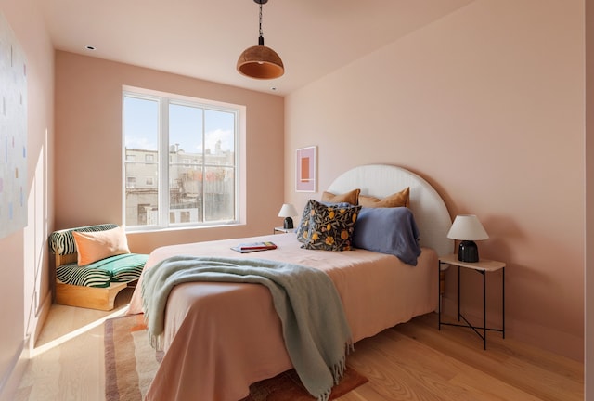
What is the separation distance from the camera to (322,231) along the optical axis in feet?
8.78

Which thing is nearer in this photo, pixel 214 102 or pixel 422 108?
pixel 422 108

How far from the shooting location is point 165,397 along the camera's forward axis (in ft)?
4.74

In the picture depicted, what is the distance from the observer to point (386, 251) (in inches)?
97.9

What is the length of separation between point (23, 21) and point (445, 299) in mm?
3800

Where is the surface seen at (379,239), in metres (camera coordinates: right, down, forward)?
(0.66, 0.32, 2.56)

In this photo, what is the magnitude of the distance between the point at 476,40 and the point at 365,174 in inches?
59.0

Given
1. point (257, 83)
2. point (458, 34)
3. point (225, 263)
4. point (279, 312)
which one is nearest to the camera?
point (279, 312)

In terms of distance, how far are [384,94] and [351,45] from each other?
595mm

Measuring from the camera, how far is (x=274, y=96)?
190 inches

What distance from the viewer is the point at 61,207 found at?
3.39 meters

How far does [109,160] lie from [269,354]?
3069mm

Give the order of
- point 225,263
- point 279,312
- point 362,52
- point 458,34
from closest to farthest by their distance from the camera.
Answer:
point 279,312, point 225,263, point 458,34, point 362,52

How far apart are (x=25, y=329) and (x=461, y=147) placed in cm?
347

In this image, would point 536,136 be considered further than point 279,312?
Yes

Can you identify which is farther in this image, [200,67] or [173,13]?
[200,67]

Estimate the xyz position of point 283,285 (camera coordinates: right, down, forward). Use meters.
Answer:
(-0.08, 0.48, 1.79)

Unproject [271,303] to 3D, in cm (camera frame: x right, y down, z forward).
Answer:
(-14, 57, 173)

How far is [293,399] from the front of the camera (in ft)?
5.62

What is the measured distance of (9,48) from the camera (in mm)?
1600

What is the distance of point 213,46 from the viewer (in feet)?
10.6

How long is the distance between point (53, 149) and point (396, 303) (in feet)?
11.8

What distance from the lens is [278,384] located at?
184cm
